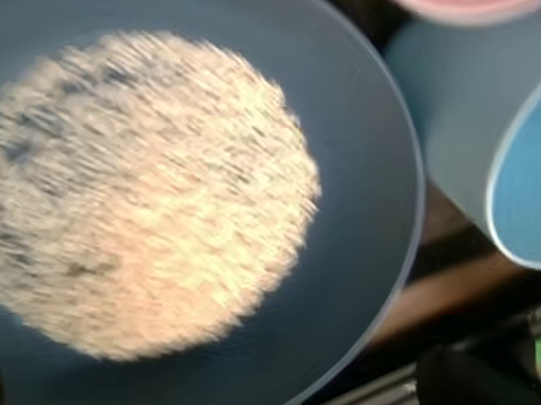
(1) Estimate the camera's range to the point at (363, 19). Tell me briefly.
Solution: 18.4 cm.
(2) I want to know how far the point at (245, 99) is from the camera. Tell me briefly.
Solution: That's 18.5 cm.
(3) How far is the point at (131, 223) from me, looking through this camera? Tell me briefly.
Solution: It's roughly 19.5 cm from the lens.
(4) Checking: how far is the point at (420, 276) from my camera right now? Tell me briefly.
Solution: It's roughly 26.7 cm from the lens.
